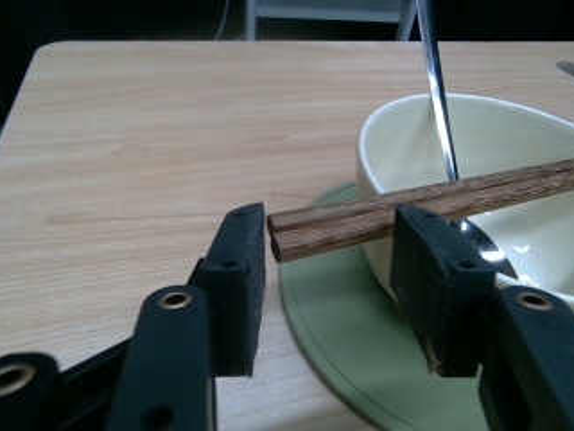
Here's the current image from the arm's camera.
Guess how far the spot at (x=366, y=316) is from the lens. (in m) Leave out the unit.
0.170

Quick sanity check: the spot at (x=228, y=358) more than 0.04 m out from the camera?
Yes.

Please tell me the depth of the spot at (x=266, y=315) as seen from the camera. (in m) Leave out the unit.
0.171

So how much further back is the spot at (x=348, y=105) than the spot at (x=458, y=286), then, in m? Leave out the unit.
0.247

